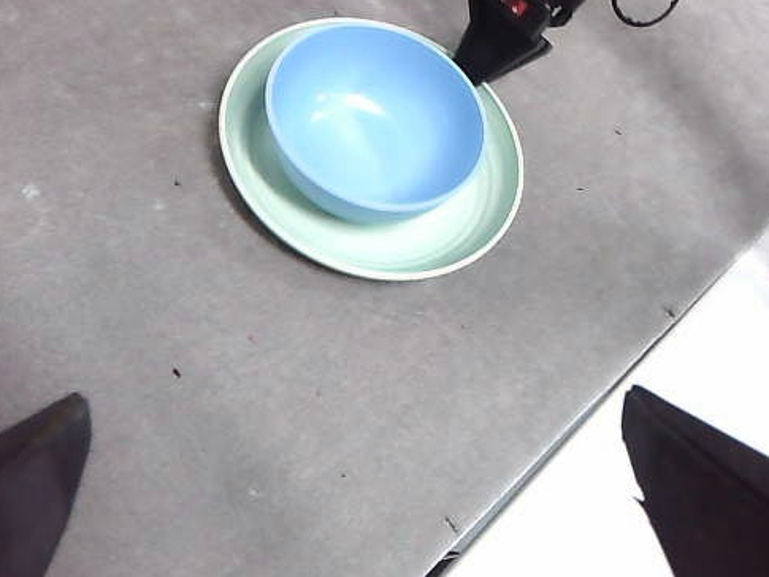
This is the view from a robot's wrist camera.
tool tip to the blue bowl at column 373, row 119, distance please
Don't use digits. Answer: Fifteen inches.
